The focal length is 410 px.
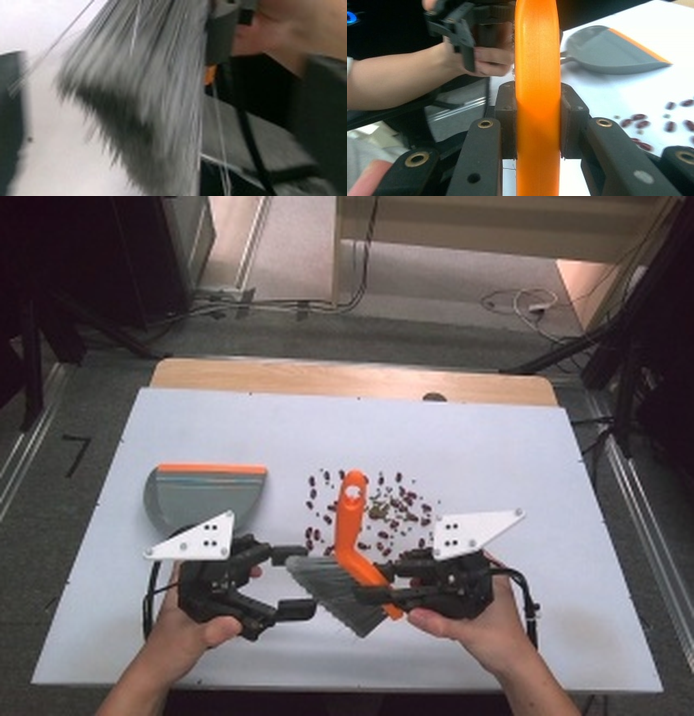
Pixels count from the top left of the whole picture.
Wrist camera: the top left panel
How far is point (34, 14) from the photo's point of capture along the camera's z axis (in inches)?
17.65

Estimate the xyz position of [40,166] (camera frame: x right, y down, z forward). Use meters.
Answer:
(-0.093, 0.048, 0.278)

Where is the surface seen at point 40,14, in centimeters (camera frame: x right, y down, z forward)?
(-15.4, -9.7, 45.4)

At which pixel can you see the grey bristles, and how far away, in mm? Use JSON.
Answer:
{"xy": [148, 83], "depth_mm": 76}

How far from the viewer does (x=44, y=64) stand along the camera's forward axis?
0.374 m

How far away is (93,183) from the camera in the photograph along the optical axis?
28.5cm

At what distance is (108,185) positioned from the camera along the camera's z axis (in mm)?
290

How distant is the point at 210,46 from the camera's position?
0.137 m

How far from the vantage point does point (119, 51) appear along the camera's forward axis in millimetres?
76

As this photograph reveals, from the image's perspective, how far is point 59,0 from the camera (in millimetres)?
500

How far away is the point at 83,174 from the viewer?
0.289 meters

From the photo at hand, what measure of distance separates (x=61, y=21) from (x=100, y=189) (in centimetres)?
24.5

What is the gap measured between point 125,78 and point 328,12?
10.14 inches
